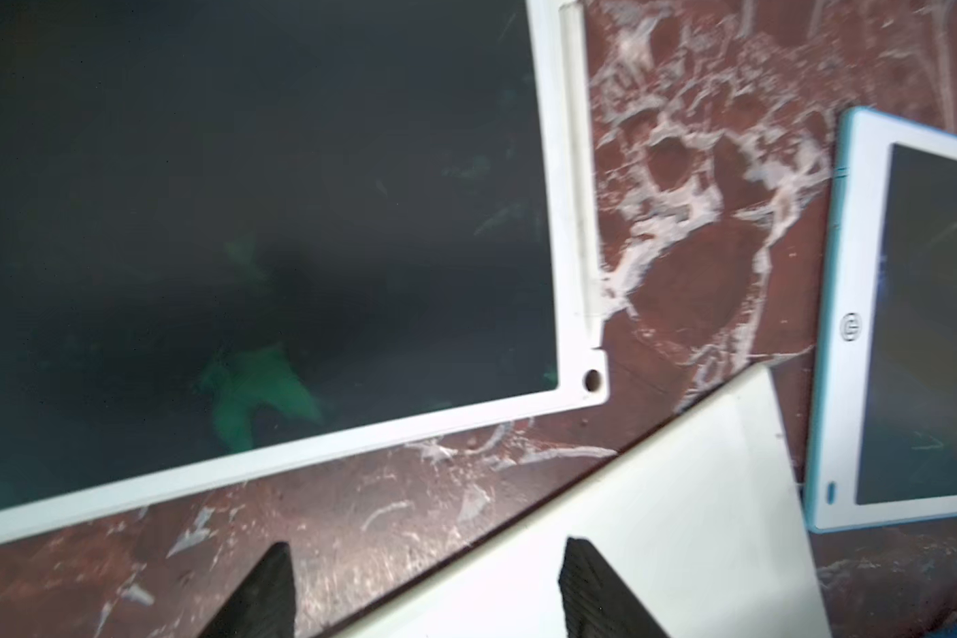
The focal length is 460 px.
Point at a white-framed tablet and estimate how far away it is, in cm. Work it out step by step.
Location: (949, 371)
Endpoints: (944, 133), (944, 515)
Size in pixels = 515 - 133 = 382 px
Actual size ≈ 19.1 cm
Depth = focal length * actual size / size in pixels = 460 * 19.1 / 382 = 23.0 cm
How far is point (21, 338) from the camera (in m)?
0.122
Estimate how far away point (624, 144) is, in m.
0.181
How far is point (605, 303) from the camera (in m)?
0.182
